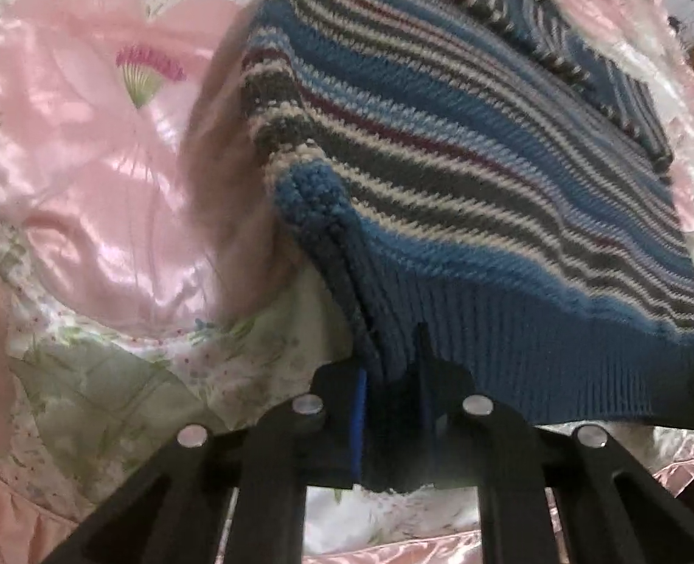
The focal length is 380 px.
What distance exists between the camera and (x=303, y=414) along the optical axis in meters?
0.078

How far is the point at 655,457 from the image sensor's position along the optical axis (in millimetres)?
259

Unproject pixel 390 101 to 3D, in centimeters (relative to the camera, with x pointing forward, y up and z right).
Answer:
(18.8, 9.8, 2.2)

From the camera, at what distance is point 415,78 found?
0.197 m

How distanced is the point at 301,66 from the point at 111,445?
0.191m

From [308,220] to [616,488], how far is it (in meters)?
0.114

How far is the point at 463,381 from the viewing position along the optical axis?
0.299 ft

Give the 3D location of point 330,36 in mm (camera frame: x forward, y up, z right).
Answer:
(178, 136, -13)

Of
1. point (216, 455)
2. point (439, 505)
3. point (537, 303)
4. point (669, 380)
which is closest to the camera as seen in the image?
point (216, 455)

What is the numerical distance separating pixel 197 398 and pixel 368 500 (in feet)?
0.293

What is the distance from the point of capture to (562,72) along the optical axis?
30.9 centimetres

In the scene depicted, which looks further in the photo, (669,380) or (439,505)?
(669,380)

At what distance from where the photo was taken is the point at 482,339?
184 millimetres

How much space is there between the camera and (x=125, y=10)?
0.437 ft

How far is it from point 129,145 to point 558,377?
0.880 ft

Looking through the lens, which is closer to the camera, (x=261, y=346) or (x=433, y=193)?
(x=261, y=346)

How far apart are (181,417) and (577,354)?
0.240m

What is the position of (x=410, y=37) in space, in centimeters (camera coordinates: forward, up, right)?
(20.6, 16.0, 3.8)

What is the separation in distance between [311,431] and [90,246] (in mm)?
111

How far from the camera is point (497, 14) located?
0.269 meters

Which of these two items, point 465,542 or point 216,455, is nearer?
point 216,455

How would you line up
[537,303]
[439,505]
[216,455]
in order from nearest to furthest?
[216,455] < [439,505] < [537,303]

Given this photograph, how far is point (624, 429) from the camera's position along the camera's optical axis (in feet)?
0.793
